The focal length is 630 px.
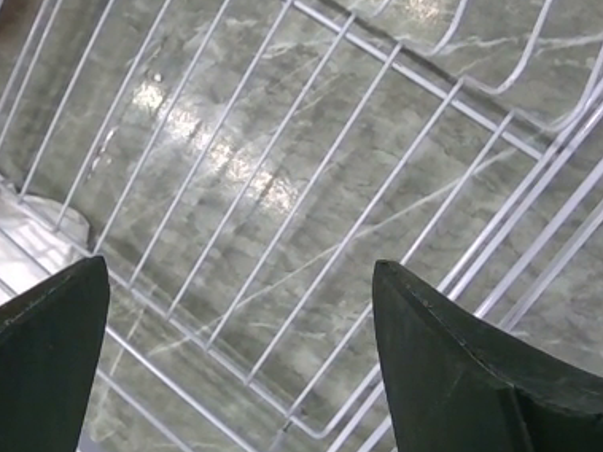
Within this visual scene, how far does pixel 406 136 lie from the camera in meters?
0.326

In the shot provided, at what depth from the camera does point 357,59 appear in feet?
1.071

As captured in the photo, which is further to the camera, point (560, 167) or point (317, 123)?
point (317, 123)

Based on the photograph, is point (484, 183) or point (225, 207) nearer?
point (484, 183)

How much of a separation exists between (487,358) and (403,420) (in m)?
0.034

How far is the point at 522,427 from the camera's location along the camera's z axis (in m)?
0.066

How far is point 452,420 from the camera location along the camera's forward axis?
0.088 m

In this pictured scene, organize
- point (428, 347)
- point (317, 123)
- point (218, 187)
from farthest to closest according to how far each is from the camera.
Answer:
1. point (218, 187)
2. point (317, 123)
3. point (428, 347)

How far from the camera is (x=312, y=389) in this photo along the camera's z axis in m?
0.367

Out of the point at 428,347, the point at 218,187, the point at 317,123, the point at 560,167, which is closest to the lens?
the point at 428,347

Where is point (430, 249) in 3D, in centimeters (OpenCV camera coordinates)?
(6.7, 1.2, 33.2)

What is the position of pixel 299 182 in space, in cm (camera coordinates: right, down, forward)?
(-0.1, -2.4, 34.8)

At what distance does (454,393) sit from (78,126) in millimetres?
349

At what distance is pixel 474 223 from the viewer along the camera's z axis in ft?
1.062

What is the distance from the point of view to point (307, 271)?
1.165 ft

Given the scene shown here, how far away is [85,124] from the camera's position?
1.258ft

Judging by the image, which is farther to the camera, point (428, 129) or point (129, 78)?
point (129, 78)

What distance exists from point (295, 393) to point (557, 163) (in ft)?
0.627

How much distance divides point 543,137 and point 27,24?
31.3 cm

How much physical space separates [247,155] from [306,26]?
0.255 feet

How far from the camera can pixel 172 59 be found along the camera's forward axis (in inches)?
14.08

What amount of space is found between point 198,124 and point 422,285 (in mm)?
259

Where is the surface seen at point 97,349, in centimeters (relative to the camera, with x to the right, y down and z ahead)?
(-4.5, 2.7, 13.8)
